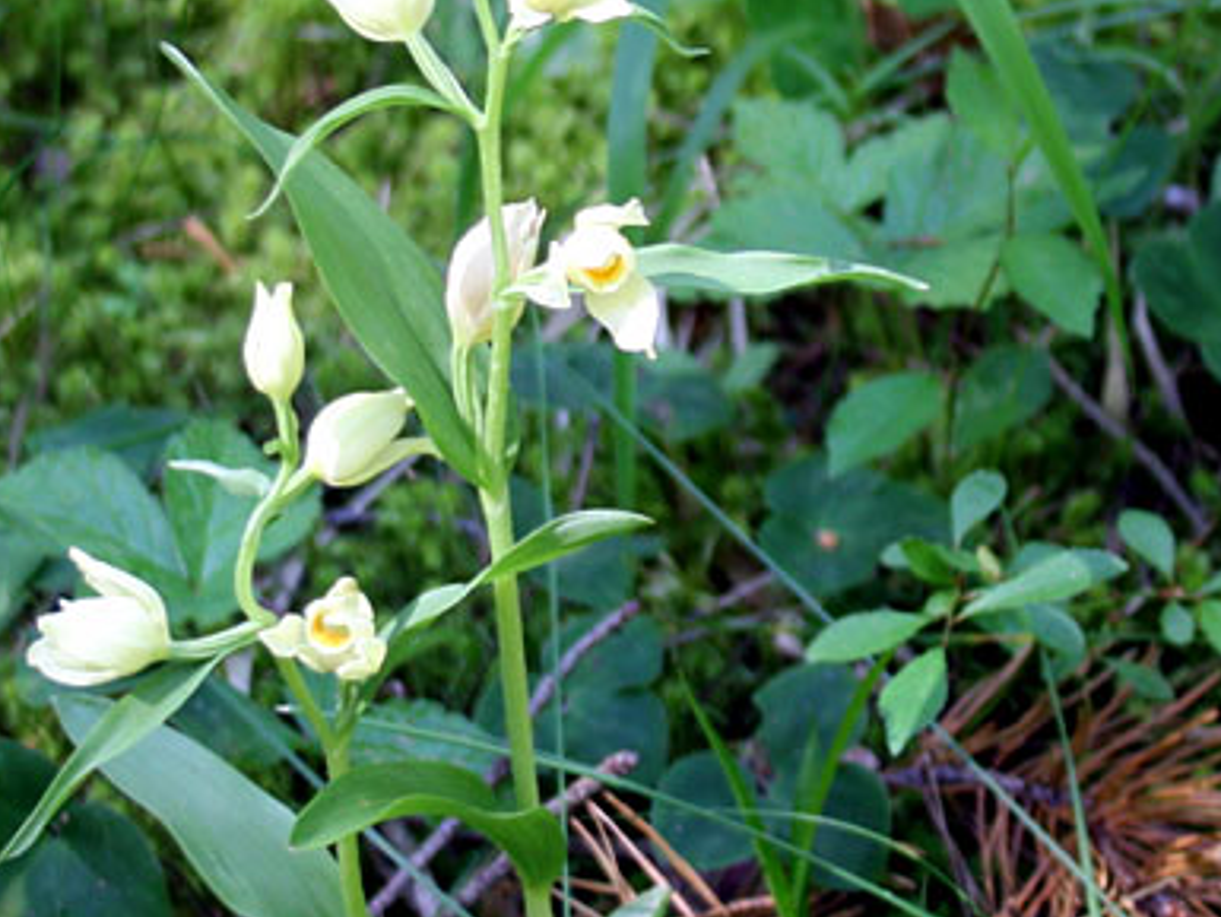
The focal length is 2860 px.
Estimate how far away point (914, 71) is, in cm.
69.0
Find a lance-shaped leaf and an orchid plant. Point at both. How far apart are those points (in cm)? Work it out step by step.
Lance-shaped leaf: at (366, 274), depth ≈ 43.0 cm
Orchid plant: at (451, 429), depth ≈ 42.6 cm
Offset across the image ≈ 2.7 cm
Depth offset = 43.0 − 42.6 = 0.4 cm
Straight-line distance = √(offset across the image² + depth offset²) = √(2.7² + 0.4²) = 2.7 cm
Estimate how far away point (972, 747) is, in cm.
55.8
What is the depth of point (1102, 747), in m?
0.57
